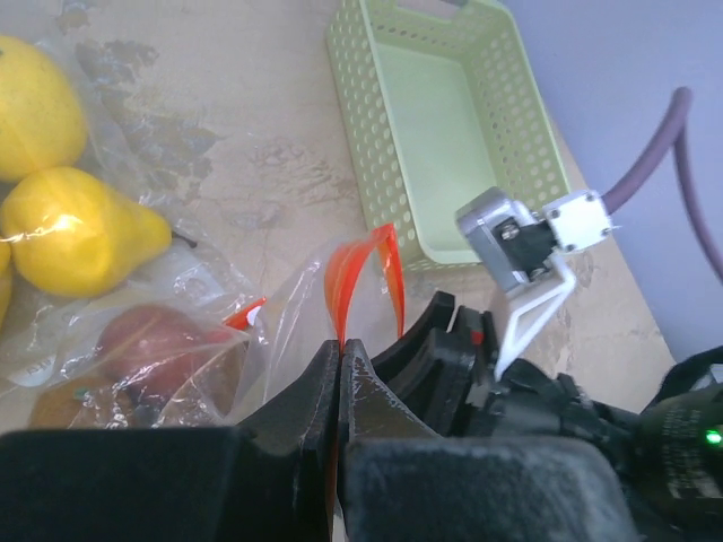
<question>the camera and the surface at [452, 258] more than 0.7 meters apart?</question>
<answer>no</answer>
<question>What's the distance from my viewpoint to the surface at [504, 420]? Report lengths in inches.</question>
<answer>7.1 inches</answer>
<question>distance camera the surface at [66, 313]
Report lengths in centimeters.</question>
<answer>26.3 centimeters</answer>
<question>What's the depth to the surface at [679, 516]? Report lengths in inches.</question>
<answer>6.0 inches</answer>
